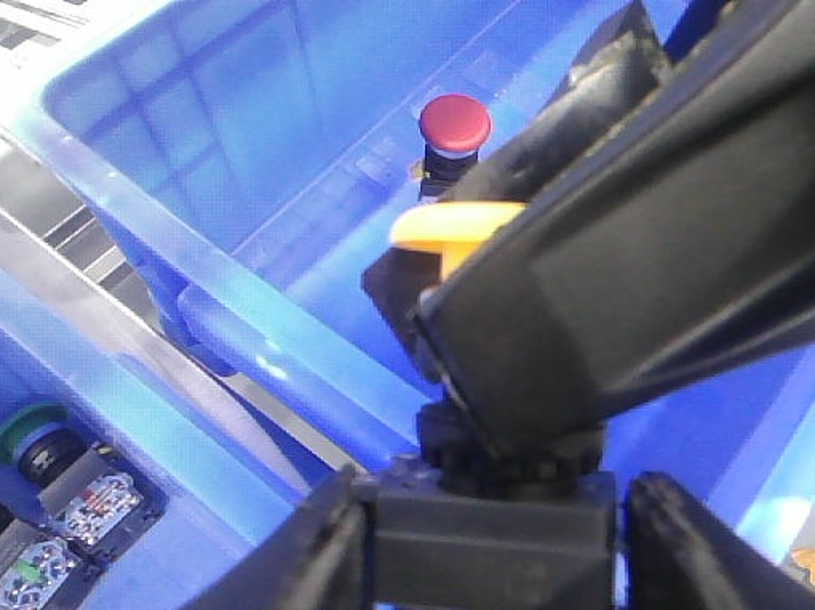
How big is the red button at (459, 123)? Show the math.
Real size ≈ 3.6 cm
Opposite edges: (421, 123), (489, 123)
Size in the image = 489 - 421 = 68 px
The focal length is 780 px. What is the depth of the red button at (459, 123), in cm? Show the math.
Distance from the camera = focal length × real size / size in the image = 780 × 3.6 / 68 = 41.3 cm
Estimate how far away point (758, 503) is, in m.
0.235
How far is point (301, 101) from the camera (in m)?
0.428
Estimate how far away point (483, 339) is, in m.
0.094
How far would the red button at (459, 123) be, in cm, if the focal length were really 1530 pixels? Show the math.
Distance from the camera = focal length × real size / size in the image = 1530 × 3.6 / 68 = 81.0 cm
